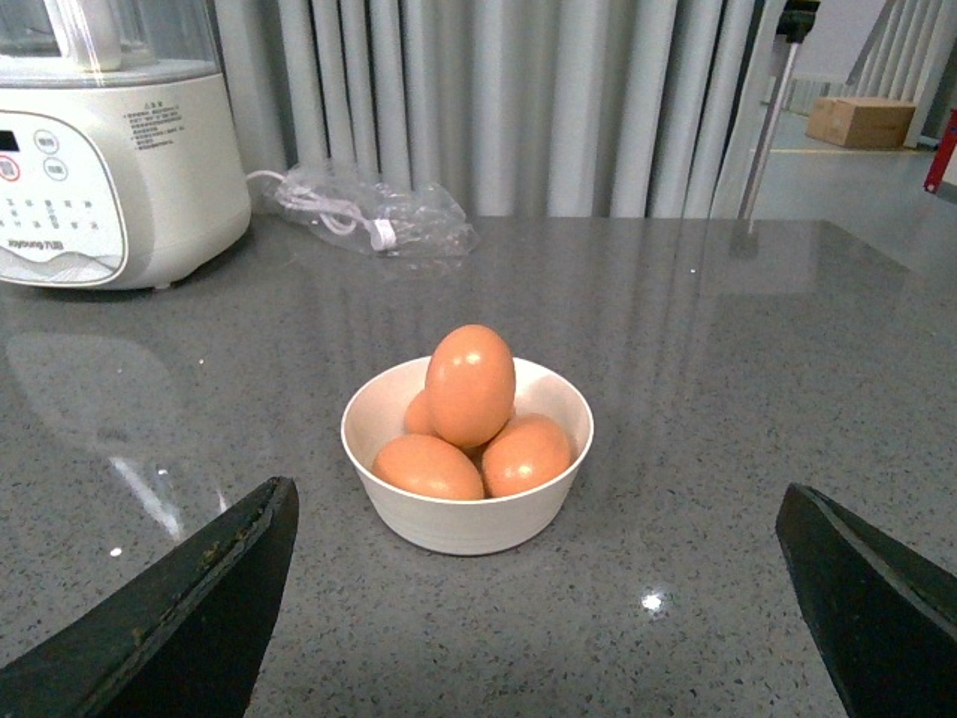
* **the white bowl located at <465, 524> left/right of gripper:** left
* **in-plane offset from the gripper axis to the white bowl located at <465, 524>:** 1.4cm to the left, then 11.1cm down
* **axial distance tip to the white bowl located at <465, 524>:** 10.6cm
